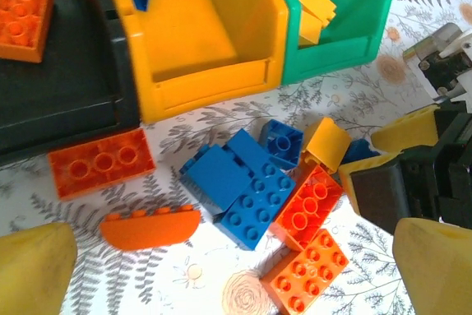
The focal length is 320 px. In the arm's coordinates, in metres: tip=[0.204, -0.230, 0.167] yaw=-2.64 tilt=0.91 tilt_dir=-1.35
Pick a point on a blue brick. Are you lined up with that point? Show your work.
Blue brick: at (280, 140)
Spot straight below the gripper: (167, 247)
Error right in the image ~ 0.090 m
Error up in the image ~ 0.084 m
Image right, in the arm's axes = (cos(yaw), sin(yaw)) = (cos(-2.64), sin(-2.64)) = (-0.877, -0.481)
Image up, in the arm's axes = (-sin(yaw), cos(yaw)) = (0.481, -0.877)
Move = error right * image right + error up * image up = 0.090 * (-0.877, -0.481) + 0.084 * (0.481, -0.877) = (-0.039, -0.117) m
Target = tip + move = (0.204, -0.230) + (-0.039, -0.117) = (0.165, -0.347) m
Distance to move = sqrt((-0.039)**2 + (-0.117)**2) = 0.123 m
Lined up (within 0.02 m)? 0.123 >= 0.02, so no
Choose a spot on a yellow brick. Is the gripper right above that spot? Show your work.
Yellow brick: at (316, 2)
Spot straight below the gripper: (167, 247)
Error right in the image ~ 0.131 m
Error up in the image ~ 0.226 m
Image right, in the arm's axes = (cos(yaw), sin(yaw)) = (cos(-2.64), sin(-2.64)) = (-0.877, -0.481)
Image up, in the arm's axes = (-sin(yaw), cos(yaw)) = (0.481, -0.877)
Move = error right * image right + error up * image up = 0.131 * (-0.877, -0.481) + 0.226 * (0.481, -0.877) = (-0.006, -0.261) m
Target = tip + move = (0.204, -0.230) + (-0.006, -0.261) = (0.198, -0.491) m
Distance to move = sqrt((-0.006)**2 + (-0.261)**2) = 0.261 m
Lined up (within 0.02 m)? 0.261 >= 0.02, so no
